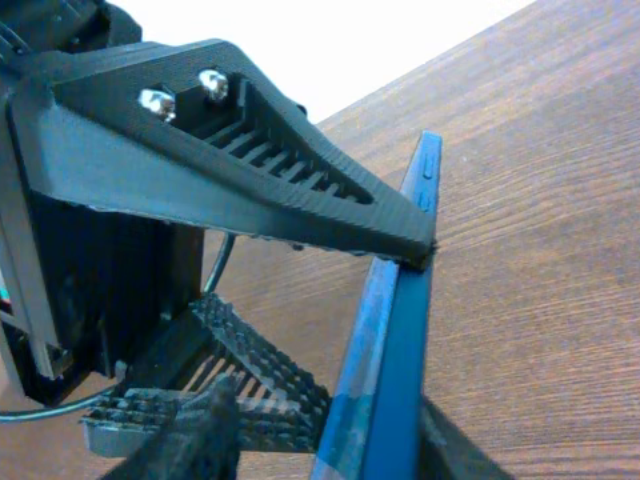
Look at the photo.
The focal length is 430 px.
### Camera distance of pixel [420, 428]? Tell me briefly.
In this image, the depth of pixel [420, 428] is roughly 2.7 in.

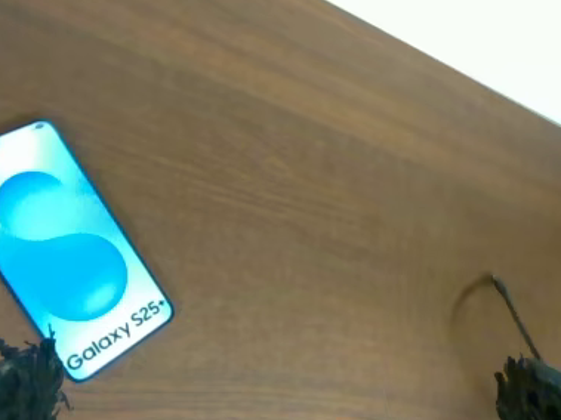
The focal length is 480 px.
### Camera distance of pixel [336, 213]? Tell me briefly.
In this image, the depth of pixel [336, 213] is roughly 16.7 in.

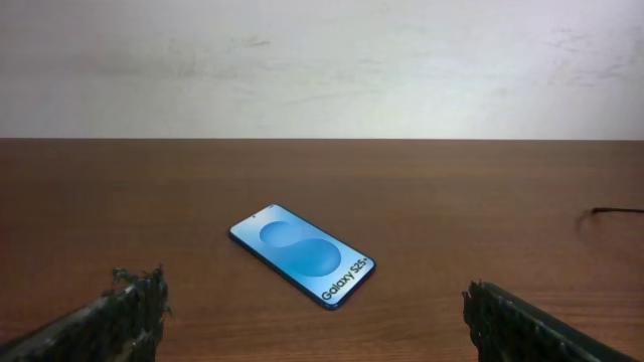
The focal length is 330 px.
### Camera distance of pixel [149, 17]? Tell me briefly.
In this image, the depth of pixel [149, 17] is roughly 19.8 in.

